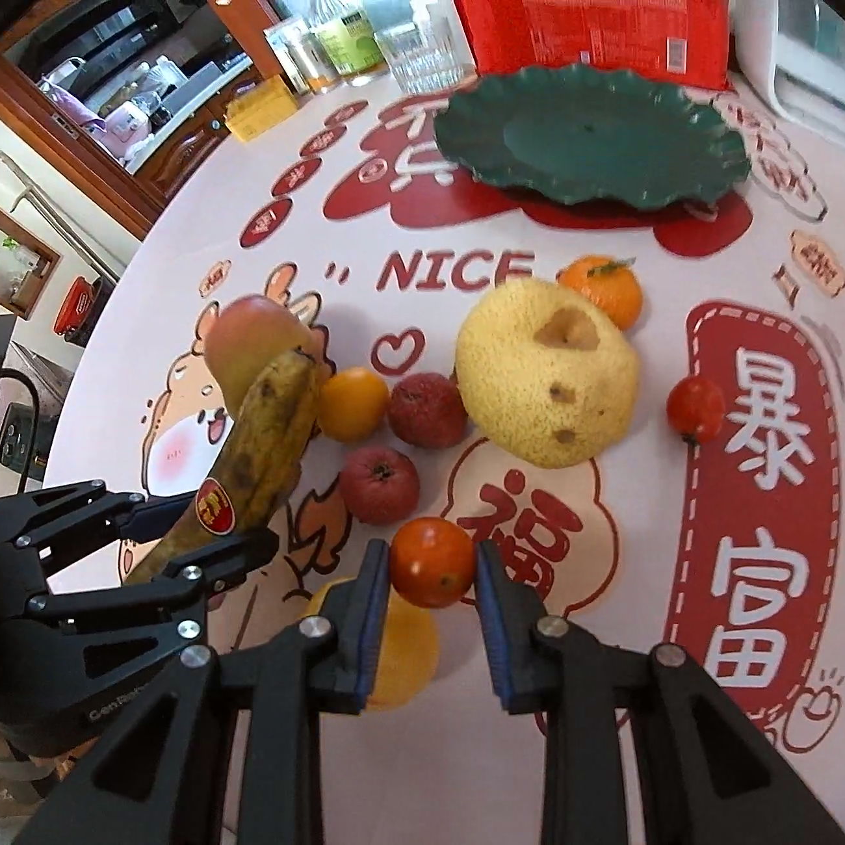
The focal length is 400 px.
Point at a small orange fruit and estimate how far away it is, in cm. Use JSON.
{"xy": [351, 403], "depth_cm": 17.6}
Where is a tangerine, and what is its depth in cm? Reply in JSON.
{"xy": [602, 289], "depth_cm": 14.6}
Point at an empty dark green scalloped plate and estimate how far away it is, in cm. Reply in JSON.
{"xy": [585, 140], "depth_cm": 20.9}
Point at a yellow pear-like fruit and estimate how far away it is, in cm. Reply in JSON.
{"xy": [543, 370], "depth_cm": 11.8}
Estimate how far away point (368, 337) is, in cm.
21.3
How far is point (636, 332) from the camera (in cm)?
16.9
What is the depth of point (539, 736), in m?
0.13
